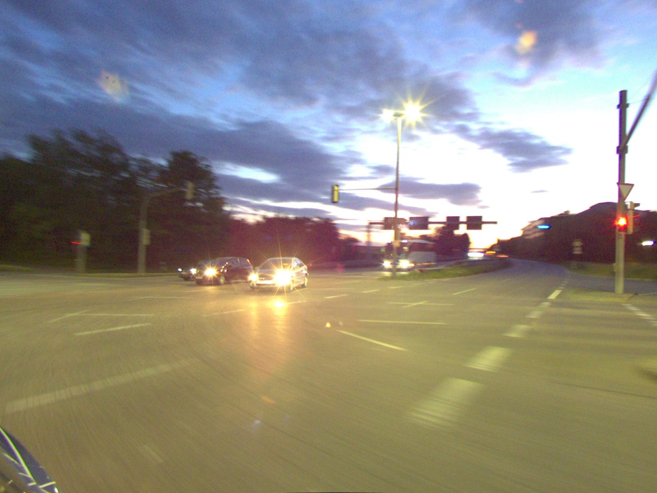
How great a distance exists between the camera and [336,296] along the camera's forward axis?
53.3 ft

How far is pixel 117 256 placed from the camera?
1690 inches

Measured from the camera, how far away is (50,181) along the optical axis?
1697 inches

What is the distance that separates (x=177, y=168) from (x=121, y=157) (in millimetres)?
6460

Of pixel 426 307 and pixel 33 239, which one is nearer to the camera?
pixel 426 307

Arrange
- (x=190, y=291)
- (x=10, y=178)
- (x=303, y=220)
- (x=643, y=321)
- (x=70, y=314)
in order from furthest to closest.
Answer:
(x=303, y=220) → (x=10, y=178) → (x=190, y=291) → (x=70, y=314) → (x=643, y=321)

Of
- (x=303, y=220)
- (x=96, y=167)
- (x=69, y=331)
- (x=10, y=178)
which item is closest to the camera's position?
(x=69, y=331)

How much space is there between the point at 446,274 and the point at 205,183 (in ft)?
88.9

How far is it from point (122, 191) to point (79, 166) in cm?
442

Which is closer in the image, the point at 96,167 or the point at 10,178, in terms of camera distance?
the point at 96,167

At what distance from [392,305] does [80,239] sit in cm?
3613

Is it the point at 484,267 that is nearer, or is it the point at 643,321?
the point at 643,321

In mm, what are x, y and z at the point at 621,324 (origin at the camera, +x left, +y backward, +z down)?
(-6633, -9109, 1708)

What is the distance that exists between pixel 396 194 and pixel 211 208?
2522 centimetres

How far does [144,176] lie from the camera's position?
42930 millimetres

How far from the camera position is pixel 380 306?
12.8 m

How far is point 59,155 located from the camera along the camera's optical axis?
4255cm

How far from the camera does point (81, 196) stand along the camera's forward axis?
134 feet

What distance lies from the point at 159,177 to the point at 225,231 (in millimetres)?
9221

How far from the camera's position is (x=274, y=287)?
17.6 meters

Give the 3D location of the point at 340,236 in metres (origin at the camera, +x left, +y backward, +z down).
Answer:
(-1.98, -65.04, -1.53)

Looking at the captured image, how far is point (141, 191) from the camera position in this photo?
1775 inches

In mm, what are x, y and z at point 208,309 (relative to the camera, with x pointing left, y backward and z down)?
(3454, -11971, 1778)
